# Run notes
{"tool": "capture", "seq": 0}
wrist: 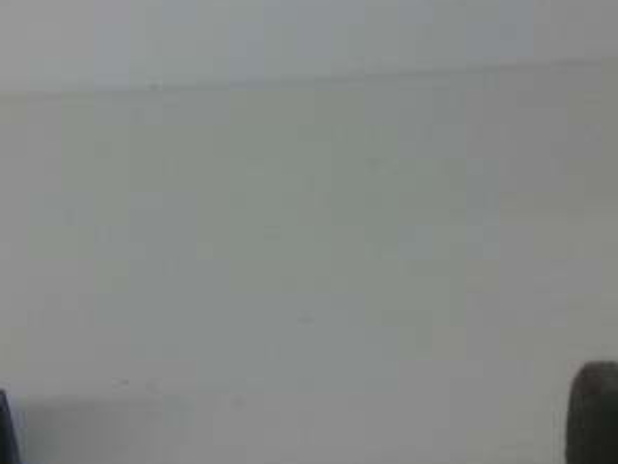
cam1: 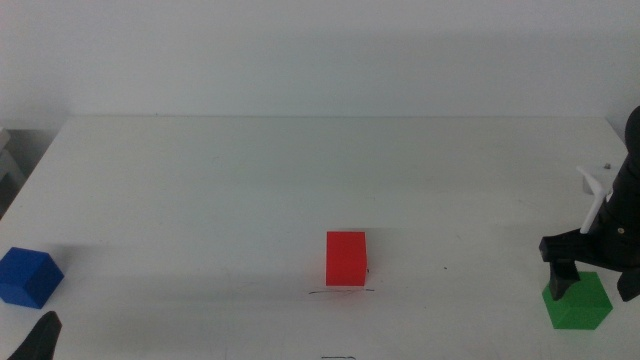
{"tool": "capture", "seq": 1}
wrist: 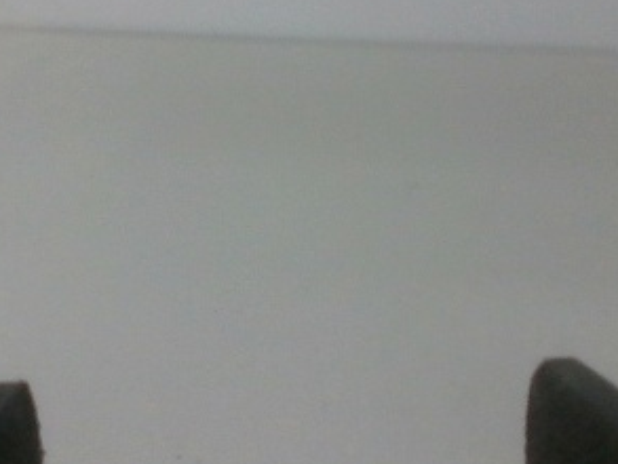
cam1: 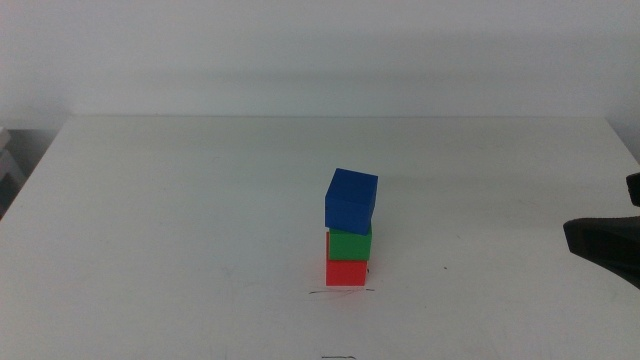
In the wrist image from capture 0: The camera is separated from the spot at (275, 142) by 0.563 meters.
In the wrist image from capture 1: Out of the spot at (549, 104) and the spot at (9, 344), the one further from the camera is the spot at (549, 104).
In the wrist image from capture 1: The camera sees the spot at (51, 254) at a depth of 0.555 meters.
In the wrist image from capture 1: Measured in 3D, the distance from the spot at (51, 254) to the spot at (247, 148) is 0.139 meters.
